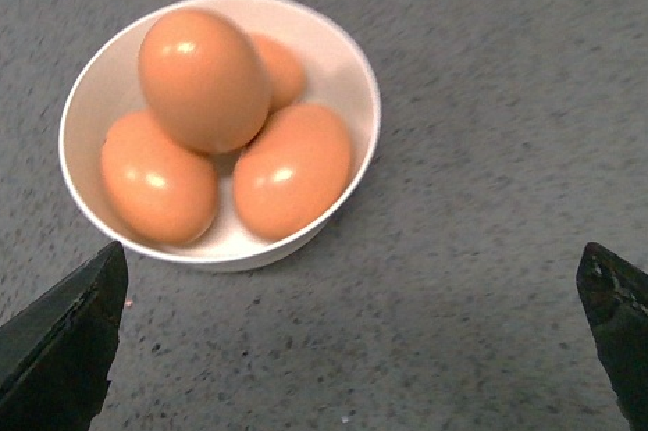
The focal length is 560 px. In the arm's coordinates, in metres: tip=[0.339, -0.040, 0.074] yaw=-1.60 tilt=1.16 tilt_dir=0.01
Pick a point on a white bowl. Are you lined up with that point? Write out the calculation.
White bowl: at (106, 92)
Where the gripper would land if lowered vertically: (340, 393)
Gap right in the image ≈ -0.091 m
Gap up in the image ≈ 0.104 m
Image right, in the arm's axes = (cos(yaw), sin(yaw)) = (cos(-1.60), sin(-1.60)) = (-0.029, -1.000)
Image up, in the arm's axes = (-sin(yaw), cos(yaw)) = (1.000, -0.029)
Move = gap right × image right + gap up × image up = -0.091 × (-0.029, -1.000) + 0.104 × (1.000, -0.029) = (0.107, 0.088) m
New position = tip + move = (0.339, -0.040) + (0.107, 0.088) = (0.446, 0.048) m
Length of the move = √(0.107² + 0.088²) = 0.139 m
Lined up (within 0.02 m)? 0.139 ≥ 0.02, so no
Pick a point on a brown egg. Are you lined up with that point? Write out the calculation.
Brown egg: at (291, 174)
Where the gripper would land if lowered vertically: (340, 393)
Gap right in the image ≈ -0.015 m
Gap up in the image ≈ 0.062 m
Image right, in the arm's axes = (cos(yaw), sin(yaw)) = (cos(-1.60), sin(-1.60)) = (-0.029, -1.000)
Image up, in the arm's axes = (-sin(yaw), cos(yaw)) = (1.000, -0.029)
Move = gap right × image right + gap up × image up = -0.015 × (-0.029, -1.000) + 0.062 × (1.000, -0.029) = (0.062, 0.013) m
New position = tip + move = (0.339, -0.040) + (0.062, 0.013) = (0.401, -0.027) m
Length of the move = √(0.062² + 0.013²) = 0.063 m
Lined up (within 0.02 m)? 0.063 ≥ 0.02, so no
